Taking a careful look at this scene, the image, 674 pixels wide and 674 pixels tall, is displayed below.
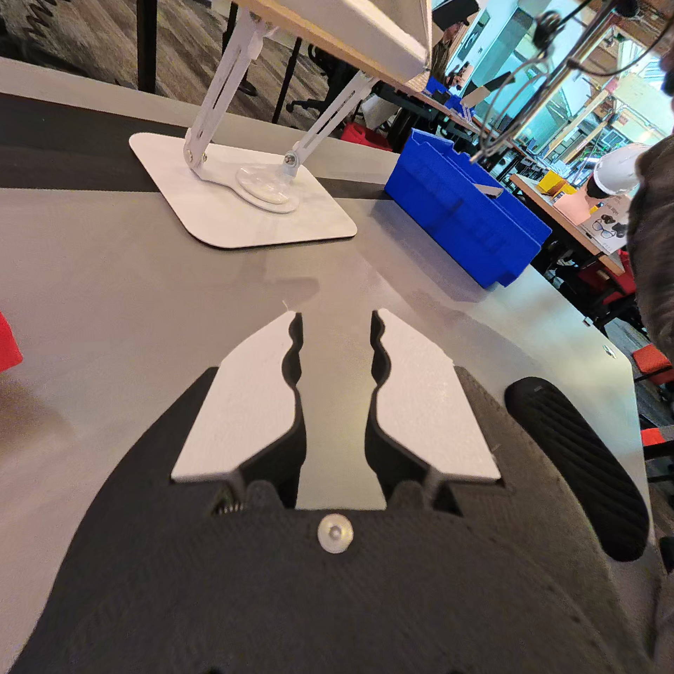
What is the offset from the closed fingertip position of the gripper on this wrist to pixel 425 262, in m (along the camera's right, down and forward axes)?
(0.140, -0.107, 0.303)

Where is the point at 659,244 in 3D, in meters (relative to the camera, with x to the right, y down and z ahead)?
(0.399, -0.115, 0.350)

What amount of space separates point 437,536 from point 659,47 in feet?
27.740

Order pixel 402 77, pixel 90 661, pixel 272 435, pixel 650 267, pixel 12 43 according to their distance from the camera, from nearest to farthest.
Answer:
pixel 90 661 → pixel 272 435 → pixel 402 77 → pixel 650 267 → pixel 12 43

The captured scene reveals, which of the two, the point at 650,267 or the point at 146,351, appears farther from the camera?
the point at 650,267

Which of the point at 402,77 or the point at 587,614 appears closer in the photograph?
the point at 587,614

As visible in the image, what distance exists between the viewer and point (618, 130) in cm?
488.0

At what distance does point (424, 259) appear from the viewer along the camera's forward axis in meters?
0.448

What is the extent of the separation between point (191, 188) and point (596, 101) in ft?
25.411

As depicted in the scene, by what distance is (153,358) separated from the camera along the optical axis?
0.573ft

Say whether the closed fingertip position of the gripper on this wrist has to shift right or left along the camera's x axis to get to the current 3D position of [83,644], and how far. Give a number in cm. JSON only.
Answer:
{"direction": "left", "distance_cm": 3.4}

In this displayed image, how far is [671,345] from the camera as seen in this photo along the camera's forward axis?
0.369 m

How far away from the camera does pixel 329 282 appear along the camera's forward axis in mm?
301

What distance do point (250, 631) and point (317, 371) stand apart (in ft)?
0.620

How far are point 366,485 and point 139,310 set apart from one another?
0.193 m

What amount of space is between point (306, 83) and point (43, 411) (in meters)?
4.647

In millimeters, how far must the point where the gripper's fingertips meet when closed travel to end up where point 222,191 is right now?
240

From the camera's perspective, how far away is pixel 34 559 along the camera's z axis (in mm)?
112

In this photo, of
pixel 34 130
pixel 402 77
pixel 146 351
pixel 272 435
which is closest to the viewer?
pixel 272 435

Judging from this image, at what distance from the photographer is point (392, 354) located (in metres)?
0.097

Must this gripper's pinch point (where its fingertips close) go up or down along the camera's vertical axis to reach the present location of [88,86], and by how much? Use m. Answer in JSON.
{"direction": "up", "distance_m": 0.249}

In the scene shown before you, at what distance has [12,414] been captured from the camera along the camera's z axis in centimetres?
13.2

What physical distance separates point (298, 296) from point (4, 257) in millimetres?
189

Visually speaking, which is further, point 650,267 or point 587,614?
point 650,267

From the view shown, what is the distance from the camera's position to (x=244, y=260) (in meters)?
0.260

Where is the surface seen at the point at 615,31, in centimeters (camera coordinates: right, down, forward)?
(480.2, -527.4, 488.1)

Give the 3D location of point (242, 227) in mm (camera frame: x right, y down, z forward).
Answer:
(-92, -107, 277)
